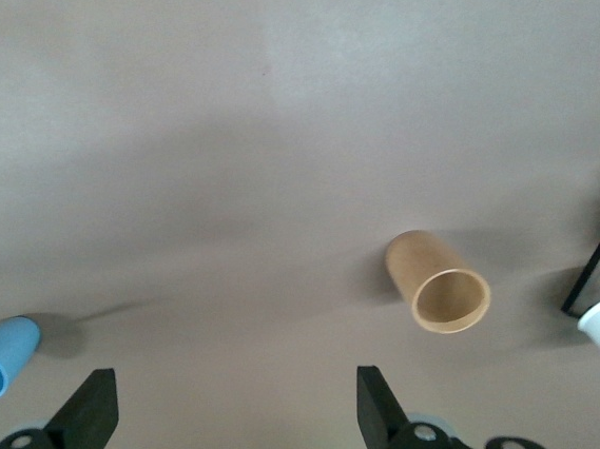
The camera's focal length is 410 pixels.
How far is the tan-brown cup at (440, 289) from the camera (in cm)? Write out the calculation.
Actual span ≈ 14.2 cm
Edge pixels: (392, 241), (474, 323)
Apparent span = √((474 − 392)² + (323 − 241)²) = 116 px
Distance = focal length × actual span ÷ apparent span = 410 × 14.2 ÷ 116 = 50.2 cm
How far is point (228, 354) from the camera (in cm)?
62.0
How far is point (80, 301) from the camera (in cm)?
59.8
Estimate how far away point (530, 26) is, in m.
0.465
